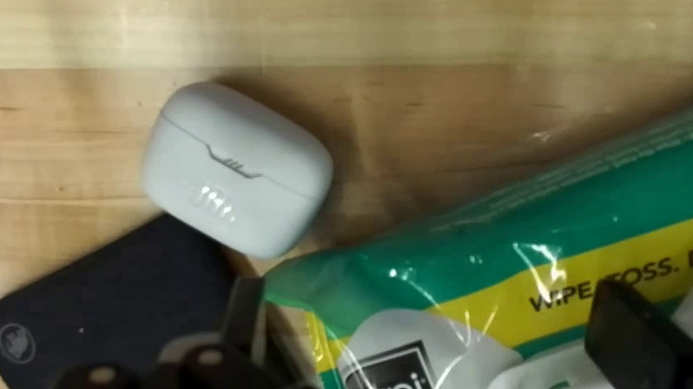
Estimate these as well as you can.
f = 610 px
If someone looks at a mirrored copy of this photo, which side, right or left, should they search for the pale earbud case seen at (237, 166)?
right
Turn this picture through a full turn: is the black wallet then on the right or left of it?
left
